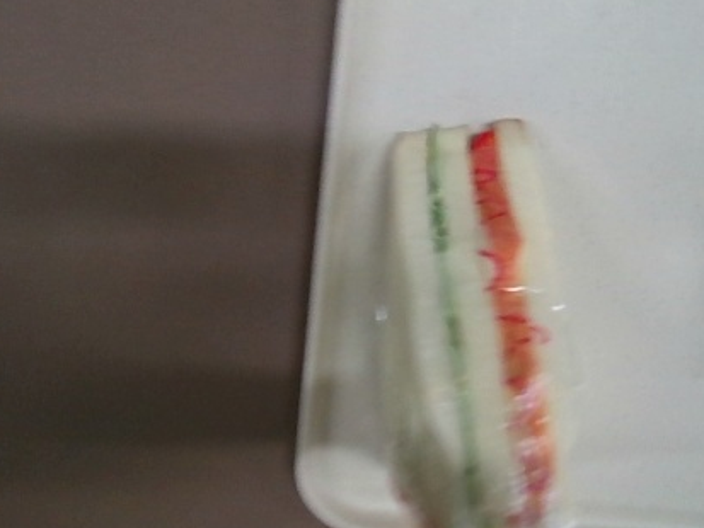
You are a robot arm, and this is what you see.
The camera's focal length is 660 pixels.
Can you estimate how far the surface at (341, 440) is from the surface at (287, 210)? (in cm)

10.0 cm.

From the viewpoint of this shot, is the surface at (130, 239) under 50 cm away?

Yes.

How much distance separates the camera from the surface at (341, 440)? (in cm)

28.0 cm.

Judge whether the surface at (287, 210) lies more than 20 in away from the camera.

No.

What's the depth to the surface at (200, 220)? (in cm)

26.2 cm.

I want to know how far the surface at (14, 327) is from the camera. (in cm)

27.5 cm.

